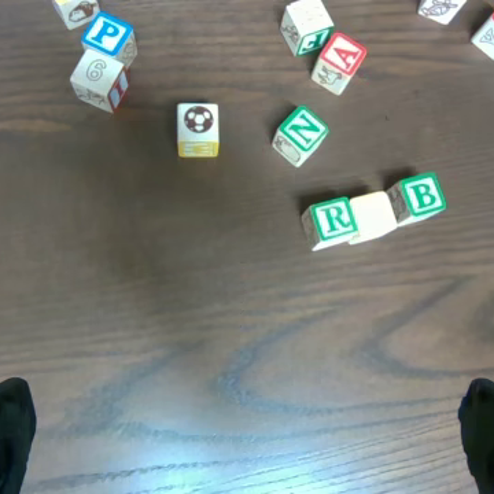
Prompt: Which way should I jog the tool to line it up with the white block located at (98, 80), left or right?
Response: left

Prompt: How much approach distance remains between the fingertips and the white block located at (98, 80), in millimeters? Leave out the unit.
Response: 273

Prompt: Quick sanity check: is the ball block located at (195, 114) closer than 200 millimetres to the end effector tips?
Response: No

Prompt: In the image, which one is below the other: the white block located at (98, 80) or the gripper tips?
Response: The gripper tips

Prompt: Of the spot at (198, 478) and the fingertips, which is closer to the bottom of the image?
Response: The spot at (198, 478)

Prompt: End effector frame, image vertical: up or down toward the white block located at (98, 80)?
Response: up

